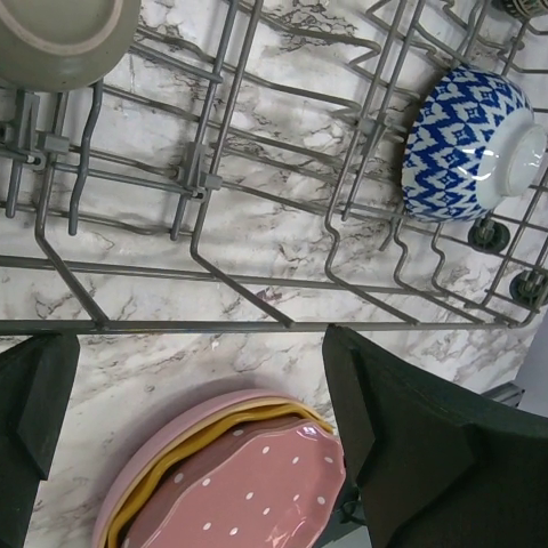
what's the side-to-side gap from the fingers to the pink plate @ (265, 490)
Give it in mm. Right: 40 mm.
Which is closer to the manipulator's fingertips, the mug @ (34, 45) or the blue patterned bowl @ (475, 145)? The mug.
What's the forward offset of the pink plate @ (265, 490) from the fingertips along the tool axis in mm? 10 mm.
